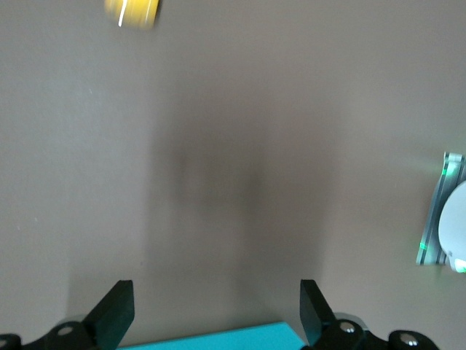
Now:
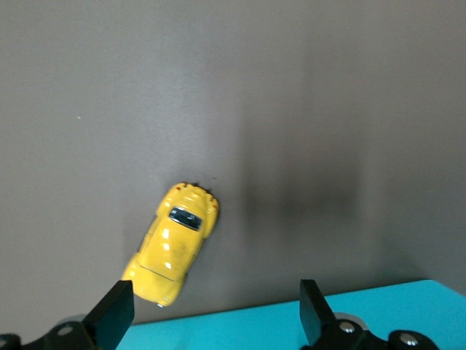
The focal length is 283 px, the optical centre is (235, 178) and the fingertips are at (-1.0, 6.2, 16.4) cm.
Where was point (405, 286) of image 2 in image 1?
[259, 328]
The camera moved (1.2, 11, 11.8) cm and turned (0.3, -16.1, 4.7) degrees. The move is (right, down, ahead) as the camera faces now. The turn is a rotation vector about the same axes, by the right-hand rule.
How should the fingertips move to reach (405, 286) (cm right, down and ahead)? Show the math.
Same point in image 1: (259, 328)
Lens distortion: small
With the camera's turn undone = (259, 328) rotated by (-0.3, 16.1, -4.7) degrees = (357, 335)
Disparity in y = 335 − 286 = 49 px
Pixels from centre = 335 − 178 = 157 px
Depth = (focal length × move down − pixels from centre × move ahead) ÷ disparity = (283 × 11 − 157 × 11.8) ÷ 49 = (3113 − 1852.6) ÷ 49 = 1260.4 ÷ 49 = 25.7 cm
Right of the camera ≈ 15.7 cm
Down from the camera ≈ 9.9 cm
Offset = (right, down, depth) − fingertips = (15.7, 9.9, 25.7) − (-1.0, 6.2, 16.4) = (16.7, 3.7, 9.3) cm
Between the fingers? no
